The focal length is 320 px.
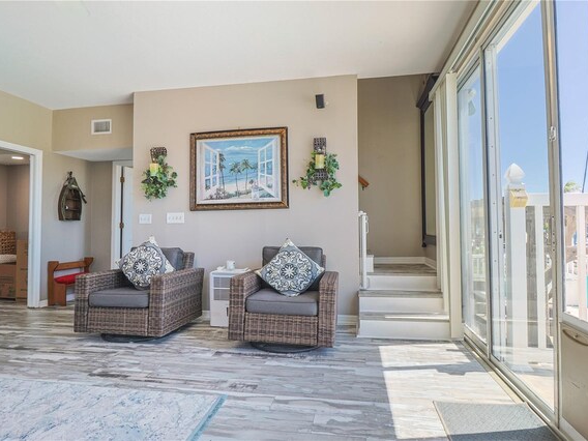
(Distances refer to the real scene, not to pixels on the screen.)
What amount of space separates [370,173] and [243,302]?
127 inches

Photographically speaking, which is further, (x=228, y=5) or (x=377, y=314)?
(x=377, y=314)

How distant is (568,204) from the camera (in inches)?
64.3

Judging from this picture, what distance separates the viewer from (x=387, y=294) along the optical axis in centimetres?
357

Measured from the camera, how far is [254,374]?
2412 mm

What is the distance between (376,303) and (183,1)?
10.8 feet

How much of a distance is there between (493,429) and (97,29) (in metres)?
4.12

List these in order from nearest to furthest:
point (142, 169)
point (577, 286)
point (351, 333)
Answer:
point (577, 286) < point (351, 333) < point (142, 169)

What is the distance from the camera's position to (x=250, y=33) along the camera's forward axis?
294cm

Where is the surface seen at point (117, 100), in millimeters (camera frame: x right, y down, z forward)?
(-2454, -1662, 4500)

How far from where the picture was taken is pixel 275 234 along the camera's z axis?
12.7 ft

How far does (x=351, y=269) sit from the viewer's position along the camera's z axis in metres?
3.68

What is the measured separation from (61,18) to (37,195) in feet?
9.45

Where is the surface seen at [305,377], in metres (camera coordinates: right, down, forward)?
(0.09, 1.14, 2.36)

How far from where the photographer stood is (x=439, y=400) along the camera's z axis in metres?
2.04

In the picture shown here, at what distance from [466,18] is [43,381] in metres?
4.32

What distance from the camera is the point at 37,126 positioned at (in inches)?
182

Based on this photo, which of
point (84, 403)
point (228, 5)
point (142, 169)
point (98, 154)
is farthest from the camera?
point (98, 154)

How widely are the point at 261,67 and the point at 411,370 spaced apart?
3.29 metres

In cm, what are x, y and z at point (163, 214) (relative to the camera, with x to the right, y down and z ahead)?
(-167, -7, 412)

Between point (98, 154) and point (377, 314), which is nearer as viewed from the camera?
point (377, 314)

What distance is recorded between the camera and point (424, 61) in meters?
3.49

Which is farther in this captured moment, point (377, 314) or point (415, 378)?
point (377, 314)
